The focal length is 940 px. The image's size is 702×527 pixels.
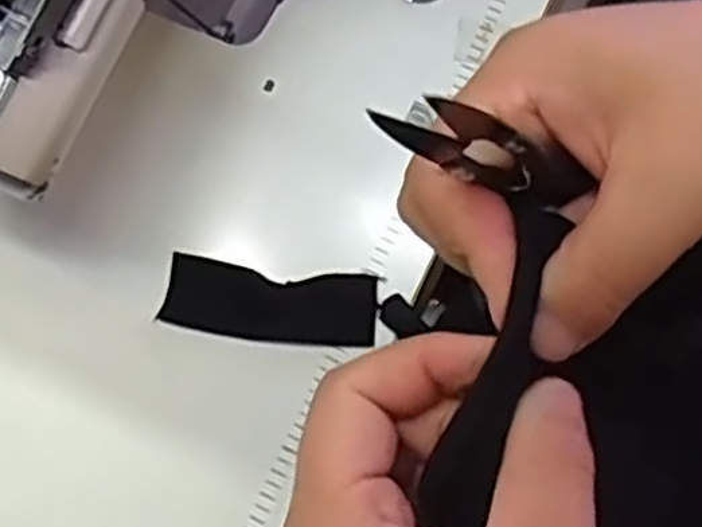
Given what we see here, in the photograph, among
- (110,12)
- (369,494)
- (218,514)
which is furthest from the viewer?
(218,514)

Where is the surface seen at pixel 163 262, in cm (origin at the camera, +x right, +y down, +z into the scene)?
(-7.9, -0.1, 41.4)

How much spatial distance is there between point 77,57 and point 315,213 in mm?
121

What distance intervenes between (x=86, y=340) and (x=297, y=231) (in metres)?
0.099

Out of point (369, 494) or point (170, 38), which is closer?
point (369, 494)

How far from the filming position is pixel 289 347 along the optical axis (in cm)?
40.1

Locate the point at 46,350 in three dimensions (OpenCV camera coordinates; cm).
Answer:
(-12.6, 3.6, 41.7)

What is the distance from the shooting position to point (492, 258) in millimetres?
224

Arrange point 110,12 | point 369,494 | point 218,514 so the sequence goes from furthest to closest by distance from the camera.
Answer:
1. point 218,514
2. point 110,12
3. point 369,494

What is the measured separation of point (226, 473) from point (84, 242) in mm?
117

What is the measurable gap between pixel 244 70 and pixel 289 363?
132mm

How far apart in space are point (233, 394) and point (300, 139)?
0.369ft

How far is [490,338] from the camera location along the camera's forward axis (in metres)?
0.225

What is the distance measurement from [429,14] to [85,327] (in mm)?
201

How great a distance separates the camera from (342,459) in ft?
0.699

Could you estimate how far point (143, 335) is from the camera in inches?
16.14

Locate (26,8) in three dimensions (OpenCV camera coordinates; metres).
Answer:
(-0.104, -0.083, 0.313)

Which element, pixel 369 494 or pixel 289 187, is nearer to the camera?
pixel 369 494

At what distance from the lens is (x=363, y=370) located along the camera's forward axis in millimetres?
223

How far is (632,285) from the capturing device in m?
0.215

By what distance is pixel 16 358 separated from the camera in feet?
1.376

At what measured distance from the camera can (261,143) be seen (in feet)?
1.374
